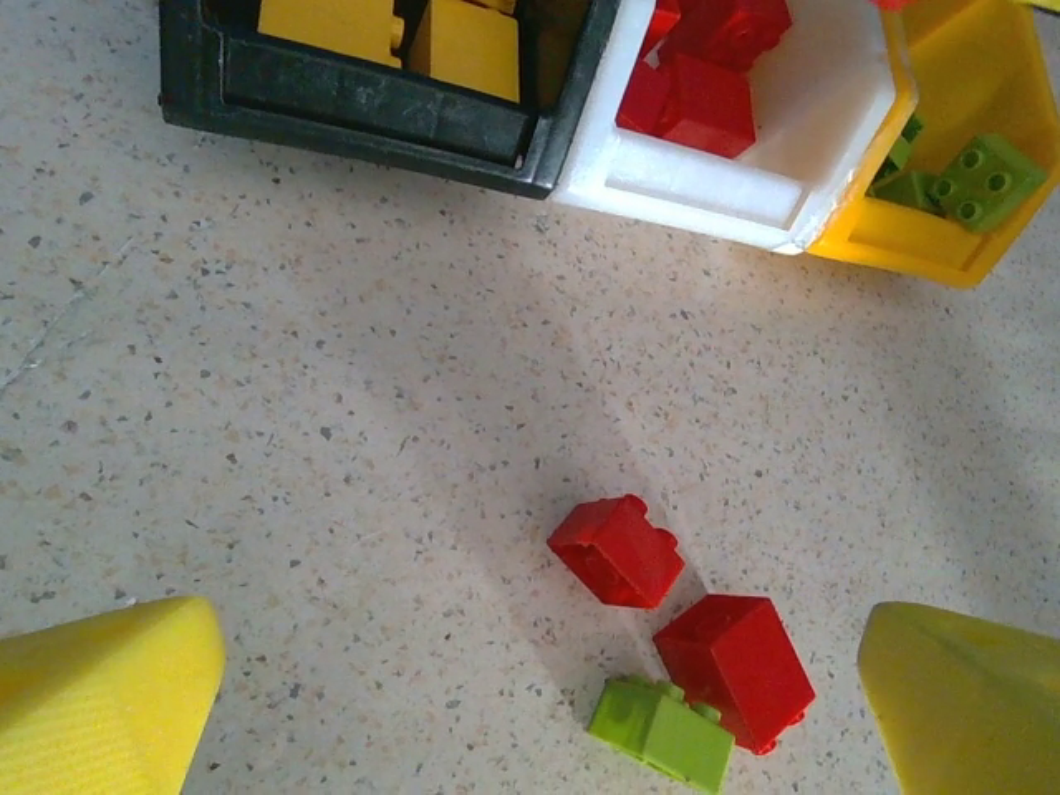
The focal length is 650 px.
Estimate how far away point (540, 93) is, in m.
0.216
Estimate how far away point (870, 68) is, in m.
0.240
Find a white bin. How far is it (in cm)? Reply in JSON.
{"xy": [822, 90], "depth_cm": 25.8}
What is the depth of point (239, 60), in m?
0.173
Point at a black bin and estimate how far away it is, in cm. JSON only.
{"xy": [234, 81], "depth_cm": 17.5}
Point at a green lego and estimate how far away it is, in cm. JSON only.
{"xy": [646, 719], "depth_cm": 19.4}
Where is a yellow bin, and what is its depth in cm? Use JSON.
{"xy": [978, 65], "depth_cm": 32.2}
